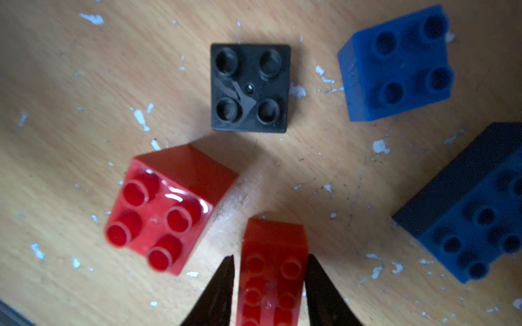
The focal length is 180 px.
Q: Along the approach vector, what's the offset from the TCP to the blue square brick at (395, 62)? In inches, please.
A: Along the tool axis, the blue square brick at (395, 62) sits beyond the tool tip by 0.5 inches.
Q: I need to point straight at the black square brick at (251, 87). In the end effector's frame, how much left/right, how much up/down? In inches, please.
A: The alignment correction needed for the black square brick at (251, 87) in the gripper frame is 0.2 inches to the left and 3.2 inches up.
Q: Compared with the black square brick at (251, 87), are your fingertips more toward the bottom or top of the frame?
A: The fingertips are nearer the bottom of the frame than the black square brick at (251, 87).
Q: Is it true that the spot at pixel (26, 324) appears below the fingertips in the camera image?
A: Yes.
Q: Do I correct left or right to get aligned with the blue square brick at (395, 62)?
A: In the photo, the blue square brick at (395, 62) is found to the right of the gripper.
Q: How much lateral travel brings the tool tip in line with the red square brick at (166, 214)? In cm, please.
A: Measured left/right from the fingertips, the red square brick at (166, 214) sits 3.1 centimeters to the left.
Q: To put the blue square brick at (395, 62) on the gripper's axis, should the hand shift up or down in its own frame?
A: To aim directly at the blue square brick at (395, 62), the end effector must shift, in its own frame, up.
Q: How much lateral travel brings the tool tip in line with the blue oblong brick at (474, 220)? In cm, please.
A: The sideways correction needed to align the end effector with the blue oblong brick at (474, 220) is 8.4 centimeters to the right.
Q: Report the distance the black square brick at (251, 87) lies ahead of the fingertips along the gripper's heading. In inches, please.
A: Along where the gripper points, the separation between its tips and the black square brick at (251, 87) is 0.5 inches.
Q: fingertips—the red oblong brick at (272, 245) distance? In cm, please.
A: The gap from the gripper tips to the red oblong brick at (272, 245) is around 2.2 centimeters.
